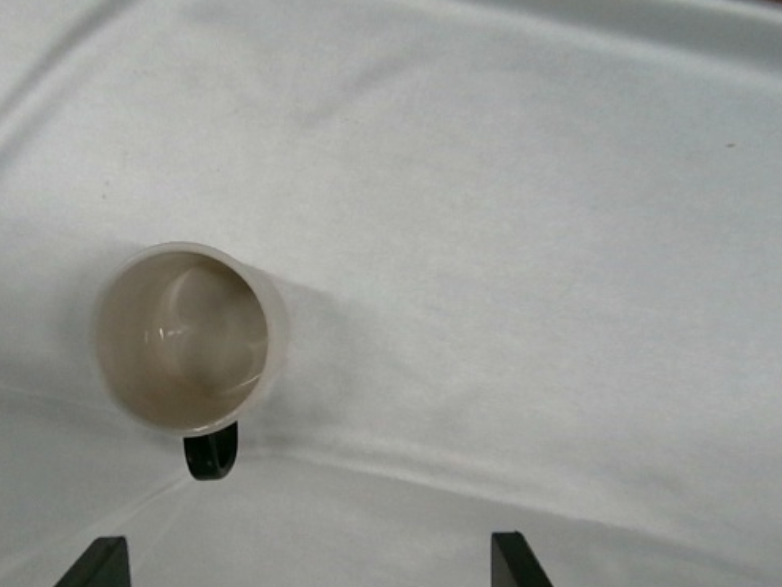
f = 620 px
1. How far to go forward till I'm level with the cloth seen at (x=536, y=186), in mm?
223 mm along the approach axis.
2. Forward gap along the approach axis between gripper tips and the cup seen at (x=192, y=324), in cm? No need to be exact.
That'd be 22 cm.
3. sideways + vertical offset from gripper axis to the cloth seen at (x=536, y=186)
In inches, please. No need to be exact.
Go 5 in right and 5 in up.
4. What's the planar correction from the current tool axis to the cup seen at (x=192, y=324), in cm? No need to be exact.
It's 9 cm left and 3 cm up in the gripper's frame.
